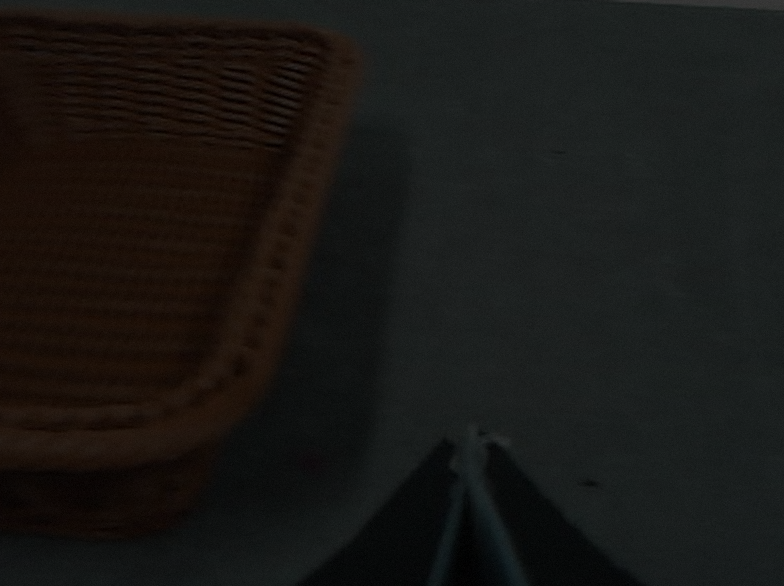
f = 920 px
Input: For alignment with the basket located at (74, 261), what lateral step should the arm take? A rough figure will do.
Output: 16 centimeters left
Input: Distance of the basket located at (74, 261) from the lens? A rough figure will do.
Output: about 36 centimeters
